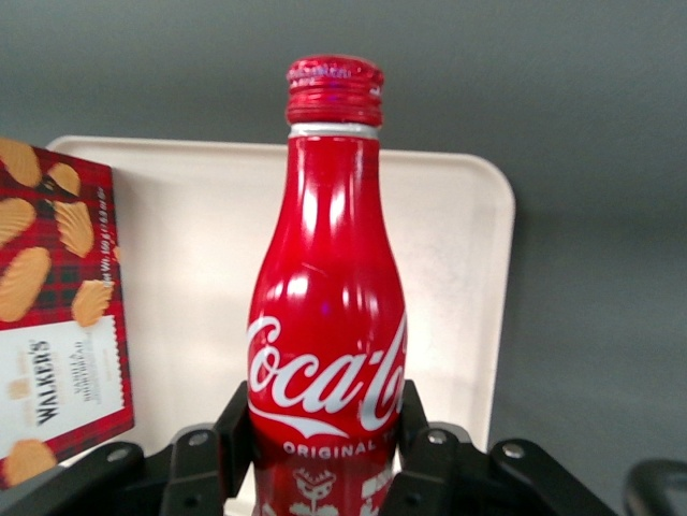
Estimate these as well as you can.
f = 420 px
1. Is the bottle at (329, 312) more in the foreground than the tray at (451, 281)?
yep
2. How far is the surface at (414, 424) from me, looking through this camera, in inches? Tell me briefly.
Roughly 4.6 inches.
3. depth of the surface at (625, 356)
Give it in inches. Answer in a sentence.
Its depth is about 9.8 inches.
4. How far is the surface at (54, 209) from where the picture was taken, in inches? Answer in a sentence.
The camera is 10.8 inches from the surface at (54, 209).
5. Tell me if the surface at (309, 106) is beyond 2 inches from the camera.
yep
